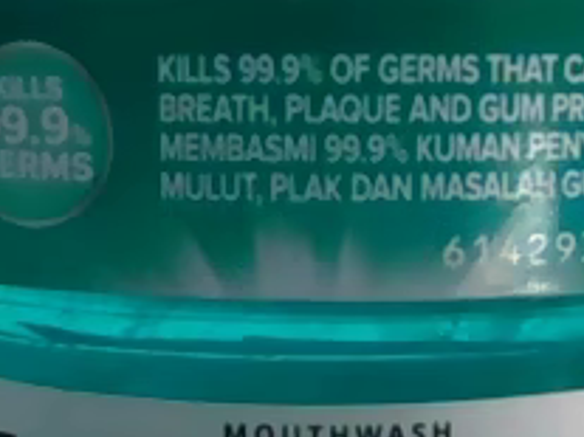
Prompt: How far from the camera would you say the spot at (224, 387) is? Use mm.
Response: 62

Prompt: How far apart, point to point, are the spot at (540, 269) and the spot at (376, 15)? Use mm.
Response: 20

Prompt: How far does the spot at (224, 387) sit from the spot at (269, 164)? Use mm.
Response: 15

